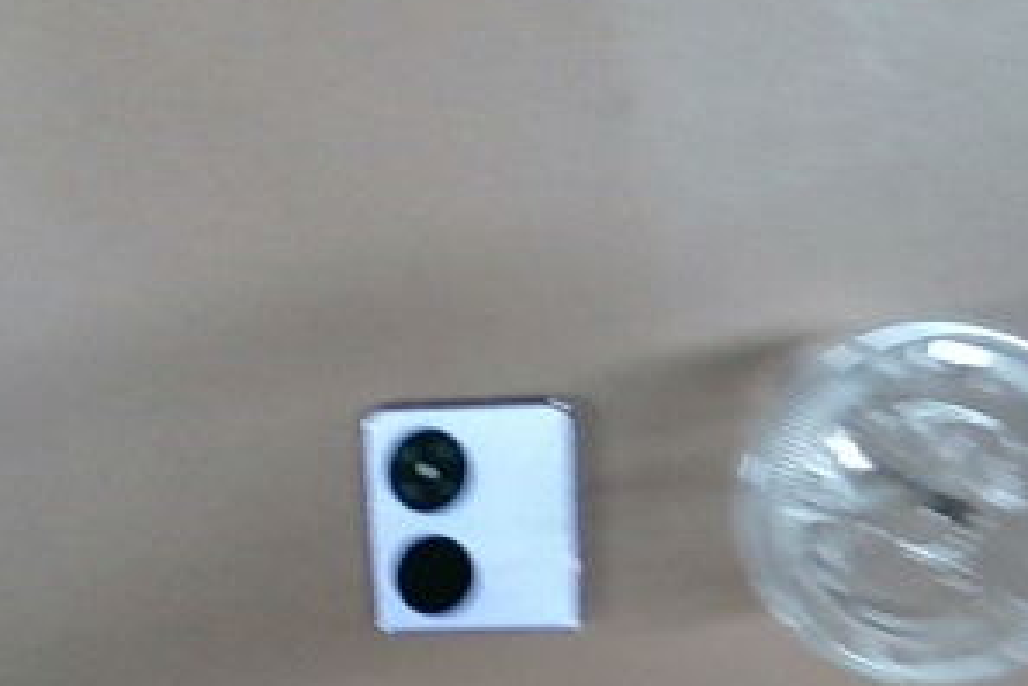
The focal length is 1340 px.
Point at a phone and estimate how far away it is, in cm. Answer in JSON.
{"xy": [475, 521], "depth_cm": 49.4}
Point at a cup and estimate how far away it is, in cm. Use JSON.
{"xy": [936, 507], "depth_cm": 34.8}
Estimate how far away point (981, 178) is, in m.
0.46
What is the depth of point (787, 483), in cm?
34.5
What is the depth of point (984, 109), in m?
0.46
